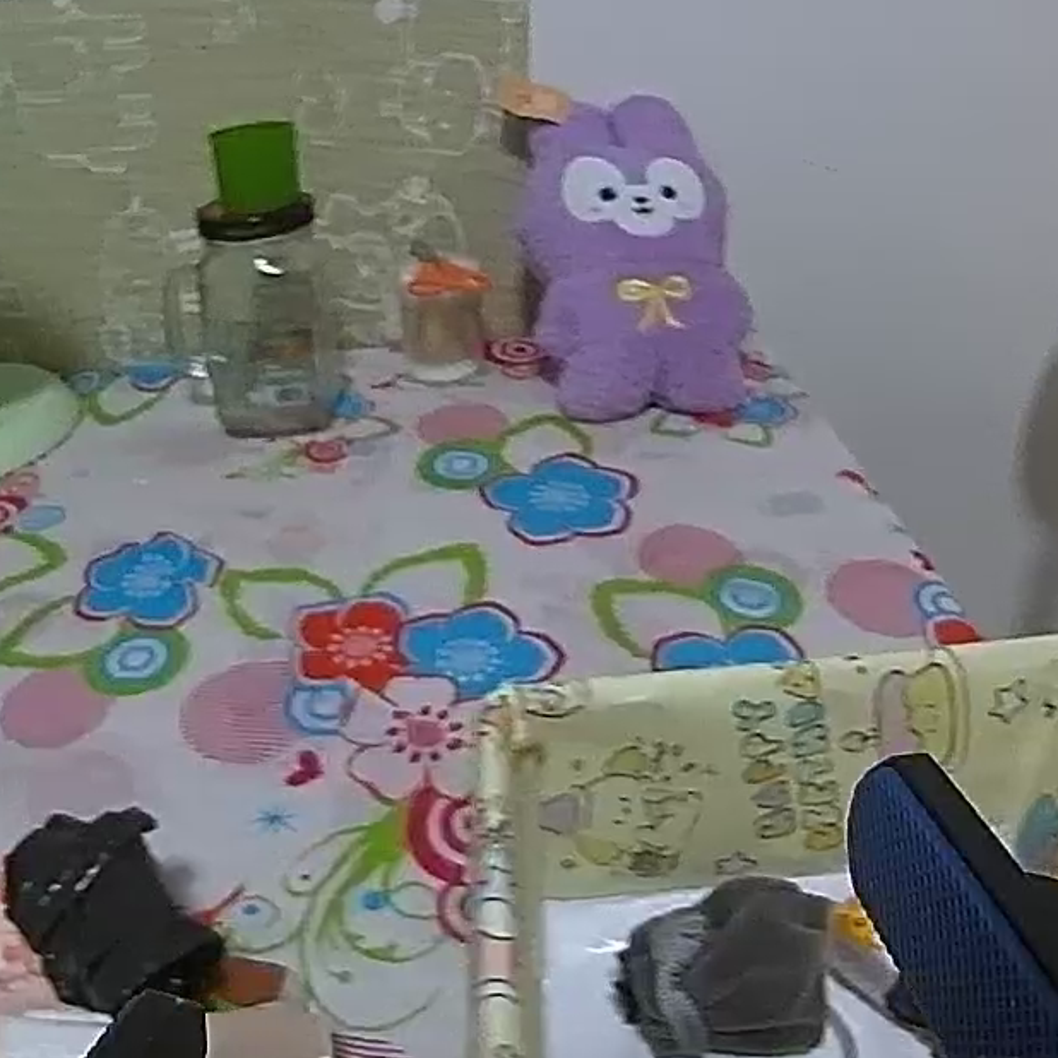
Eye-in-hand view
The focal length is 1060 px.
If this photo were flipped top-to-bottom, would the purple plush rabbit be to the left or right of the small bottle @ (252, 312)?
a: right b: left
a: right

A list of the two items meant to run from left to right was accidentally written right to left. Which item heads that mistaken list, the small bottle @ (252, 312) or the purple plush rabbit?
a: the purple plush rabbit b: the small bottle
a: the purple plush rabbit

